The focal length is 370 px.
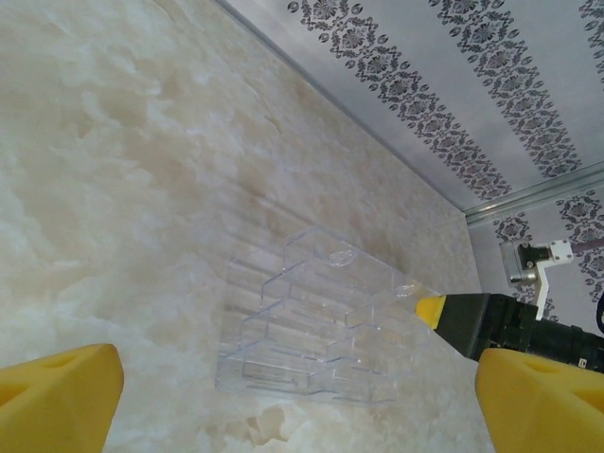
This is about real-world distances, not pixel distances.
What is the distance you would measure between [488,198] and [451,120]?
30.3 cm

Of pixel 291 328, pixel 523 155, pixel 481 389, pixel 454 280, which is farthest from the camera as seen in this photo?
pixel 523 155

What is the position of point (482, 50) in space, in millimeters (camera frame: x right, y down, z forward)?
(258, -251, 534)

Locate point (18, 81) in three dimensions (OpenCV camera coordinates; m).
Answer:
(-0.185, -0.095, 0.238)

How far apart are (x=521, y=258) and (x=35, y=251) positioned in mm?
388

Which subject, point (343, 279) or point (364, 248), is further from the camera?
point (364, 248)

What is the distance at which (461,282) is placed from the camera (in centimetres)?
70.9

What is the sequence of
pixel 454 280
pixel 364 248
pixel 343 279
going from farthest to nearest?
pixel 454 280, pixel 364 248, pixel 343 279

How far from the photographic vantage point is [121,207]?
0.263 meters

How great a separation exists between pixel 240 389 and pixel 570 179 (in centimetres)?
82.2

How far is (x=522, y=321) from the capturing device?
1.024 ft

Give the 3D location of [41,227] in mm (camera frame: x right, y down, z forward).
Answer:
(-158, 1, 221)

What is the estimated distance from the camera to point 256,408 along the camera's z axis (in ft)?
0.952

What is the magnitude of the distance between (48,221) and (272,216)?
19.8 centimetres

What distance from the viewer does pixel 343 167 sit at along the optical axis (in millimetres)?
516

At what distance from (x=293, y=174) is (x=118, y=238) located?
21.8 centimetres

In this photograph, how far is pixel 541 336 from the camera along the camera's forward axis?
311mm

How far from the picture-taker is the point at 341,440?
1.137 feet

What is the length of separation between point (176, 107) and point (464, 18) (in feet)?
1.310

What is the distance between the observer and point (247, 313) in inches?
12.38

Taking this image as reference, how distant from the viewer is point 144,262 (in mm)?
262

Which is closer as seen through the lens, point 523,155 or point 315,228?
point 315,228

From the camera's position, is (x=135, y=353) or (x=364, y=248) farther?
(x=364, y=248)
